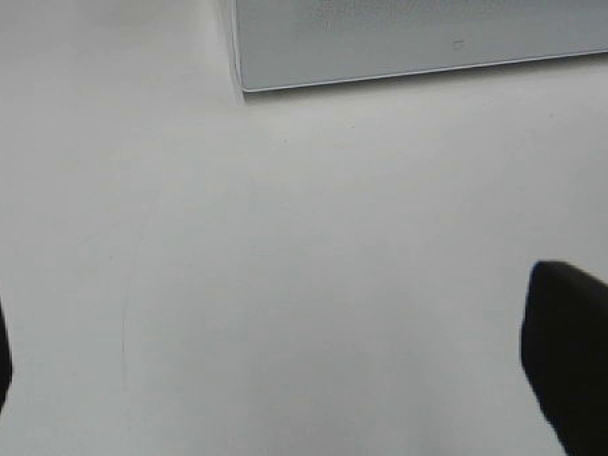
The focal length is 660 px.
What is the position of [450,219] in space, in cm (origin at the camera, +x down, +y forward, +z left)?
(-0.6, 46.9, -10.2)

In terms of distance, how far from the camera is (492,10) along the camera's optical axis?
50.5cm

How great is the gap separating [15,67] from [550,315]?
565 millimetres

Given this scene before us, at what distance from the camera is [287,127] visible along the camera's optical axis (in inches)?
20.62

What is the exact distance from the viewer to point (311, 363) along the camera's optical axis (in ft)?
1.32

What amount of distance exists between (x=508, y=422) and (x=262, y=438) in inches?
5.41

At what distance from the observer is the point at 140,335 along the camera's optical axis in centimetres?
41.2

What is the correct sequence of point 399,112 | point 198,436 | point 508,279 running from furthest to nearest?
1. point 399,112
2. point 508,279
3. point 198,436

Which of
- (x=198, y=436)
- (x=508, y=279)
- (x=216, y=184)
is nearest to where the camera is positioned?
(x=198, y=436)

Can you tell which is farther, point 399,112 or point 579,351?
point 399,112

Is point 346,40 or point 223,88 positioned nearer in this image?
point 346,40

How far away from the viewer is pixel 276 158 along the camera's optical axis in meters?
0.50

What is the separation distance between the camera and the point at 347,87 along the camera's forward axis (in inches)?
21.76

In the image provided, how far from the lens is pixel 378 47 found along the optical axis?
0.51m

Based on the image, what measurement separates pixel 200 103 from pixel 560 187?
286 millimetres

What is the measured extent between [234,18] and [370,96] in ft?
0.45

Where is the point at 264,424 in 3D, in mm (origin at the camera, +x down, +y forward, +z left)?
(110, 380, 23)

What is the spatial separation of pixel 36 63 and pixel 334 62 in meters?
0.27

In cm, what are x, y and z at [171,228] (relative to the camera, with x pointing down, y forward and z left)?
(0.1, 46.3, 9.4)

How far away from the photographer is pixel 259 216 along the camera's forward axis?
470 millimetres

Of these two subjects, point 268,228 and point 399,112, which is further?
point 399,112

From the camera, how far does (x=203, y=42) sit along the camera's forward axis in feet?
1.94

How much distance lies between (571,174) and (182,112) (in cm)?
30.4
